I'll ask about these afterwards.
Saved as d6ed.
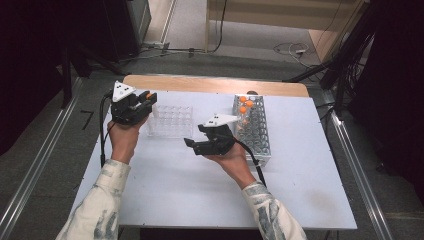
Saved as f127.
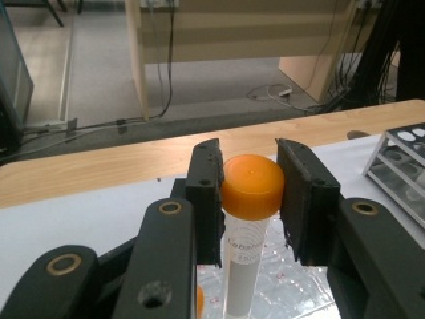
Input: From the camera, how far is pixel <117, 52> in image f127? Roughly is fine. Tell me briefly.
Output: Close to 2.5 m.
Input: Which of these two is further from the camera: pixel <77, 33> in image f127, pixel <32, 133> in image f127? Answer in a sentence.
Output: It's pixel <77, 33> in image f127.
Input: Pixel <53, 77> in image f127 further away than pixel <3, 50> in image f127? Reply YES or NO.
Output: YES
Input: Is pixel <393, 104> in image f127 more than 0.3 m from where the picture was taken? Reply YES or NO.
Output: YES
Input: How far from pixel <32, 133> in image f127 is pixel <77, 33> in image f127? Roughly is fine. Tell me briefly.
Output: Somewhere around 1.7 m.
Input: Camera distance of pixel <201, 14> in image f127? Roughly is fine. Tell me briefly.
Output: Around 1.4 m.
